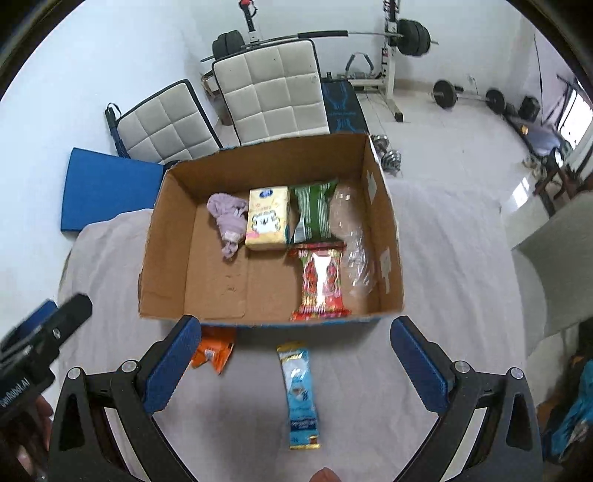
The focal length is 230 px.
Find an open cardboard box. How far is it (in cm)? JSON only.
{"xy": [174, 237], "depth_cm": 34.9}
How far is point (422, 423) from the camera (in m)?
0.223
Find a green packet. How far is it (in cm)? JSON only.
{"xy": [313, 211], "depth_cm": 31.7}
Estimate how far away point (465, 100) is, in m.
1.423
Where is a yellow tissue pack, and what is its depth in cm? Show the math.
Pixel: (268, 217)
Opposite edges: (267, 249), (268, 187)
Size in the image = sqrt((268 - 267)^2 + (249 - 187)^2) = 62 px
Real size ≈ 9.7 cm
Depth = focal length * real size / size in the image = 230 * 9.7 / 62 = 36.0 cm
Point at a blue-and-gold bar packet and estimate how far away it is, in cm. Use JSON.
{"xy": [300, 393], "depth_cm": 26.7}
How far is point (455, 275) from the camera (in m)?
0.298
